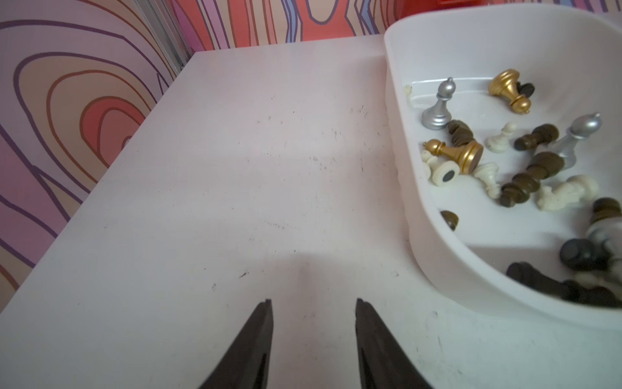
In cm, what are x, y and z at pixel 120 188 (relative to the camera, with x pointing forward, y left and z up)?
(22.1, 19.5, 0.2)

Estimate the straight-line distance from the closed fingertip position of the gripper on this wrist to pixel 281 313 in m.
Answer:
0.054

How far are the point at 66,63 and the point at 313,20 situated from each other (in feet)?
1.093

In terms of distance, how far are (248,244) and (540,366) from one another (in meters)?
0.183

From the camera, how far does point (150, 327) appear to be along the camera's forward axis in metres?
0.144

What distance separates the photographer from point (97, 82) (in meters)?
0.279

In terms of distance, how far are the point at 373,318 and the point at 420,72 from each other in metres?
0.247

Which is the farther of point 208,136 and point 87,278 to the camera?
point 208,136

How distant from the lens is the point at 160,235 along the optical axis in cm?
18.4

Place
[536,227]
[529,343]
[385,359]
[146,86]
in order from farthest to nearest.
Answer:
[146,86]
[536,227]
[529,343]
[385,359]

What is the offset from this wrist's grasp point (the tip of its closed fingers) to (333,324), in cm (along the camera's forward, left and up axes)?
(3.7, -1.3, -2.6)

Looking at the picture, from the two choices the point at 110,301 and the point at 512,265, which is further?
the point at 110,301

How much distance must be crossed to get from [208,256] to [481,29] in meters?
0.312

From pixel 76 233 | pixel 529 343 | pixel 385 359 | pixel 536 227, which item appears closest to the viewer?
pixel 385 359

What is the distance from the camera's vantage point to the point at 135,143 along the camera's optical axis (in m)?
0.260

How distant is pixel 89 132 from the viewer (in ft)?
0.880

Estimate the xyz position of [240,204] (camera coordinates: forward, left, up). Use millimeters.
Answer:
(192, 63, -11)

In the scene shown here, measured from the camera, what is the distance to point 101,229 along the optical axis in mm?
195

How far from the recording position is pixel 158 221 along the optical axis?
0.192 m

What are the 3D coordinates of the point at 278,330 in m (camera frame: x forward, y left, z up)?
(0.134, 0.020, -0.081)

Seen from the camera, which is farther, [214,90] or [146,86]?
[146,86]

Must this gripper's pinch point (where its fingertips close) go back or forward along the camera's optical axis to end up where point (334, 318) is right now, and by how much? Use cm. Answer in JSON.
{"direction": "forward", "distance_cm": 3.9}

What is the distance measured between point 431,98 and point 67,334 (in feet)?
1.187

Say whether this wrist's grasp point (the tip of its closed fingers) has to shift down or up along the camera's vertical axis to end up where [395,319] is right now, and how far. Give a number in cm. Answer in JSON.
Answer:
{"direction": "down", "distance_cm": 2.2}

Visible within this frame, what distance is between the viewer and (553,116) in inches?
7.78

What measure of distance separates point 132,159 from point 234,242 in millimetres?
175

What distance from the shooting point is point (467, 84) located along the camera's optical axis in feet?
0.776
